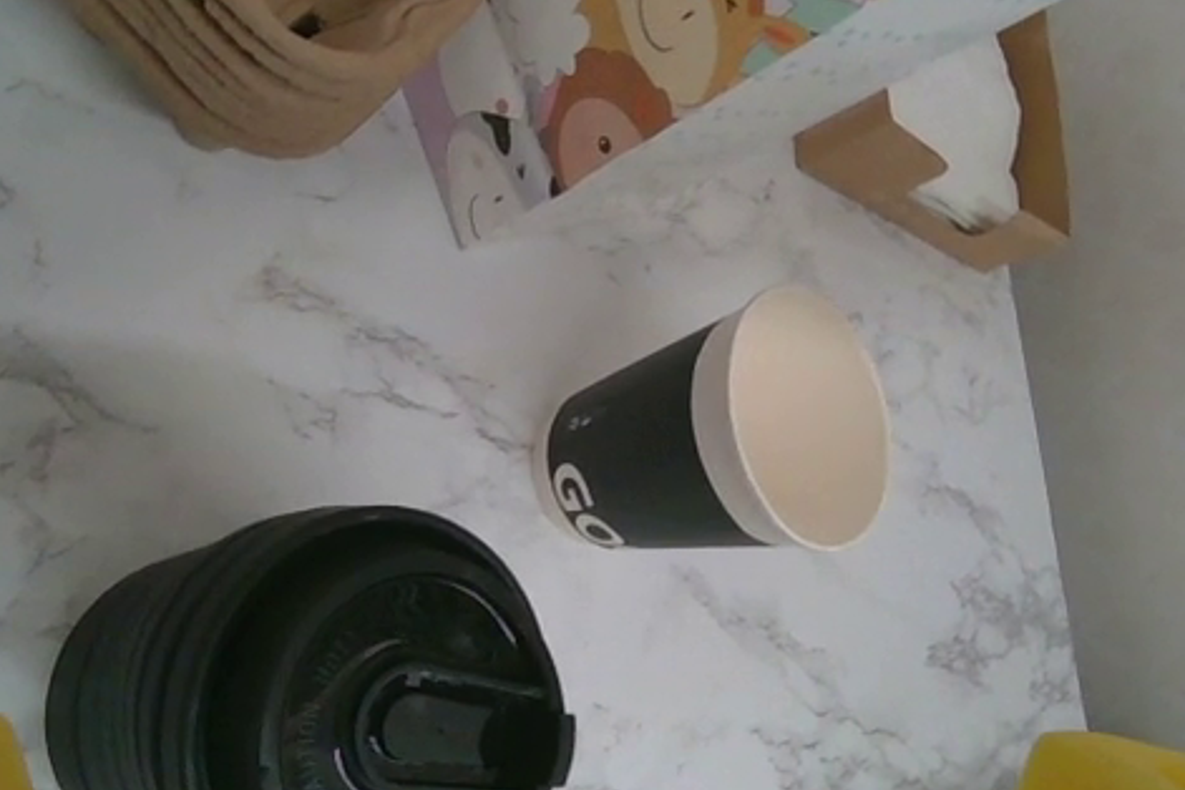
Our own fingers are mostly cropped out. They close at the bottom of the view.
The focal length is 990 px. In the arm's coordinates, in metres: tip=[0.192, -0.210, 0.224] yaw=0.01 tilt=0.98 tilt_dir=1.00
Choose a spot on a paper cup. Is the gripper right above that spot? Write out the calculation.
Paper cup: pixel (748, 433)
Spot straight below the gripper: (3, 729)
Error right in the image ≈ 0.169 m
Error up in the image ≈ 0.089 m
Image right, in the arm's axes = (cos(yaw), sin(yaw)) = (cos(0.01), sin(0.01)) = (1.000, 0.010)
Image up, in the arm's axes = (-sin(yaw), cos(yaw)) = (-0.010, 1.000)
Move = error right × image right + error up × image up = 0.169 × (1.000, 0.010) + 0.089 × (-0.010, 1.000) = (0.168, 0.091) m
Goal = tip + move = (0.192, -0.210) + (0.168, 0.091) = (0.360, -0.119) m
Distance to move = √(0.168² + 0.091²) = 0.191 m
Lined up (within 0.02 m)? 0.191 ≥ 0.02, so no
